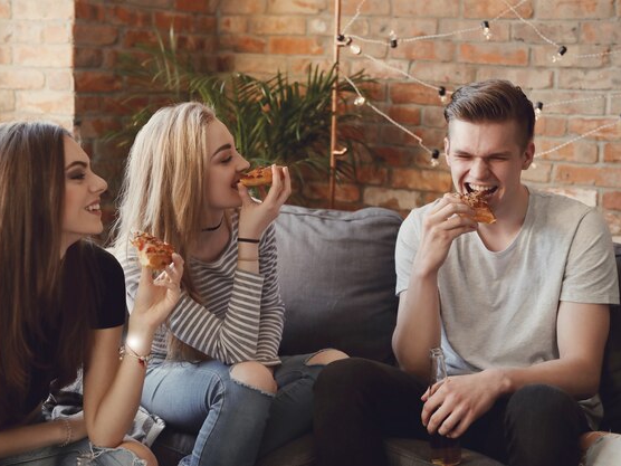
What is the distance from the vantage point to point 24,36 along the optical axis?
3577 millimetres

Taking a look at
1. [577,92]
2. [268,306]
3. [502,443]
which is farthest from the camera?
[577,92]

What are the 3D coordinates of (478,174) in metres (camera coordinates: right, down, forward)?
(0.39, -0.13, 2.28)

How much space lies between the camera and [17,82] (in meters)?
3.62

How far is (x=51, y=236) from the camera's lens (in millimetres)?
1949

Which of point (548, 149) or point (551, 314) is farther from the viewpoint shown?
point (548, 149)

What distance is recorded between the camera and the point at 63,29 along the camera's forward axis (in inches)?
137

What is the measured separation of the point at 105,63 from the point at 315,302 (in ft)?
4.78

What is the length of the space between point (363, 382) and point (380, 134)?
1.80 meters

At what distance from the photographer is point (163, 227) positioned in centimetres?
232

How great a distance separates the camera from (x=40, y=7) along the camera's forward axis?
3523mm

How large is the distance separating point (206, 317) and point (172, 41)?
165cm

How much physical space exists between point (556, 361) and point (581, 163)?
1397 mm

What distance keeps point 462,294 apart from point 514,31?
4.70ft

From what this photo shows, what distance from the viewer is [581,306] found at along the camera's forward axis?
221cm

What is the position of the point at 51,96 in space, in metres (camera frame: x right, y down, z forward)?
(-0.93, -0.49, 3.55)

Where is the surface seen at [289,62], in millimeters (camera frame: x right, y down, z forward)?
(-83, -685, 3949)

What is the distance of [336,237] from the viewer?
2.73 m

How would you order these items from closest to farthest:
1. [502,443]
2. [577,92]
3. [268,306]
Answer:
[502,443] → [268,306] → [577,92]

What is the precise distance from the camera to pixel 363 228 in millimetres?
2718

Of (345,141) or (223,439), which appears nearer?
(223,439)

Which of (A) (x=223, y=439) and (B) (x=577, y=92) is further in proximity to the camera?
(B) (x=577, y=92)

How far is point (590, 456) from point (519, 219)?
1.94 feet
